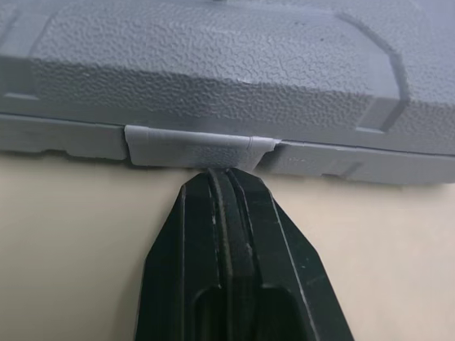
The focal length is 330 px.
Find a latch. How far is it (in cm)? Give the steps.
Pixel: (197, 147)
Endpoints: (127, 144), (262, 156)
Span in pixels = √((262 - 127)² + (156 - 144)²) = 136 px
Physical span ≈ 3.6 cm
Depth = focal length · physical span / span in pixels = 330 · 3.6 / 136 = 8.7 cm
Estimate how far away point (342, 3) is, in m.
0.090
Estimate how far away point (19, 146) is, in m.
0.088
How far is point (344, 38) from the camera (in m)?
0.080
